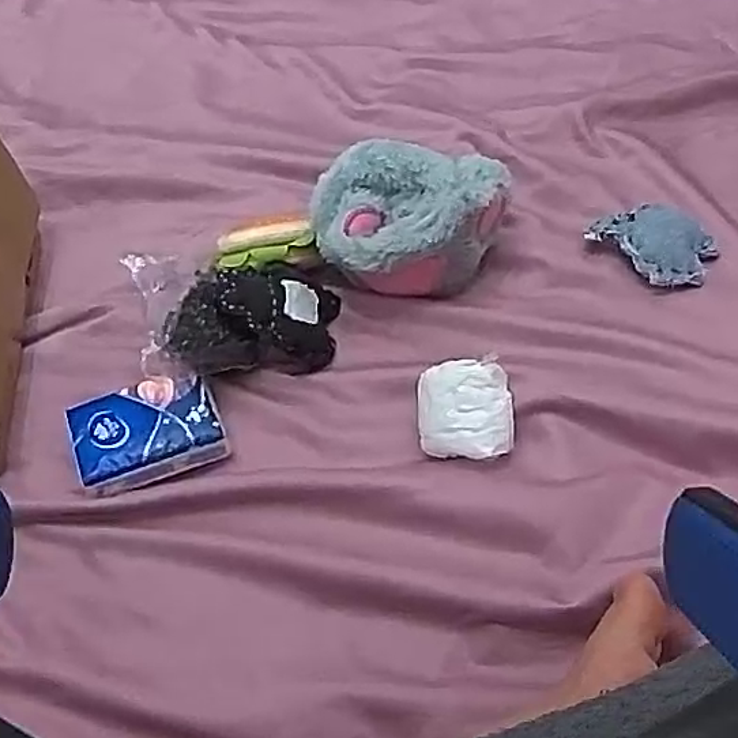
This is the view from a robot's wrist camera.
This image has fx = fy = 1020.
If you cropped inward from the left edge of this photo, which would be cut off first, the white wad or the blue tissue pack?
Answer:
the blue tissue pack
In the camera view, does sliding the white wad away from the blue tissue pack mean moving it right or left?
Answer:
right
